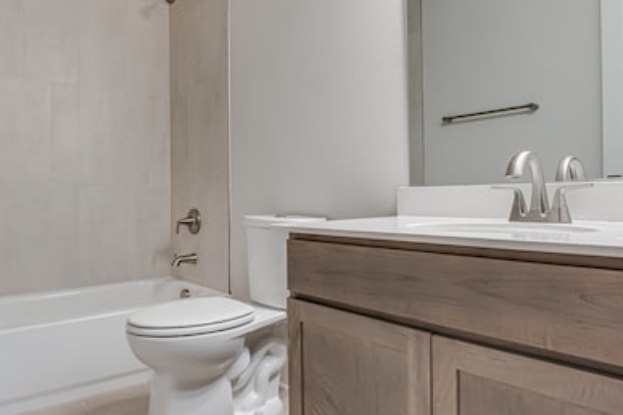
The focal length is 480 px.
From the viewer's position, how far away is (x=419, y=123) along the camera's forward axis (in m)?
1.65

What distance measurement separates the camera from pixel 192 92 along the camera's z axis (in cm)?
270

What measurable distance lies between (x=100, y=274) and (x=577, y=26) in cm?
247

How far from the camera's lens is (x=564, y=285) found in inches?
30.2

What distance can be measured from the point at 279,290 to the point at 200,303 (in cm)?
32

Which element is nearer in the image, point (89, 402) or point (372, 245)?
point (372, 245)

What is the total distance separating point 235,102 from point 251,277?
926 millimetres

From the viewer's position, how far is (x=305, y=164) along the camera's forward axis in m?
2.03

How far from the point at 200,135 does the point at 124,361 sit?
1.24m

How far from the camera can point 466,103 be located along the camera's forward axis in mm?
1551

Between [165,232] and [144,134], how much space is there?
610mm

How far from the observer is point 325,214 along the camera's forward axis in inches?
76.6

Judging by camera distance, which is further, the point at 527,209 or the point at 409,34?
the point at 409,34

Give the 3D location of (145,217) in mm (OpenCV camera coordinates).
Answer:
(-1005, 62, 2811)

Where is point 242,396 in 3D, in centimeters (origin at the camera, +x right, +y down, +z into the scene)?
(-27, 72, 185)

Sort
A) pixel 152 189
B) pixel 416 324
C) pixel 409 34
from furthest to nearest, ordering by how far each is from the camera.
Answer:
pixel 152 189, pixel 409 34, pixel 416 324

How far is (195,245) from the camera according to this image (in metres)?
2.70

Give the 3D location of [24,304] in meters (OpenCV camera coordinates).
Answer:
(-1.45, 0.49, 2.32)

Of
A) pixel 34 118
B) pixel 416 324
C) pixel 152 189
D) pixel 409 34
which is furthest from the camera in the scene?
pixel 152 189

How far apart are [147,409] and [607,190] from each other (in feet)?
5.79

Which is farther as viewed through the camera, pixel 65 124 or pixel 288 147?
pixel 65 124

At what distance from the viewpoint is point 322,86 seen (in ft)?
6.31

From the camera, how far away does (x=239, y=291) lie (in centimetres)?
238
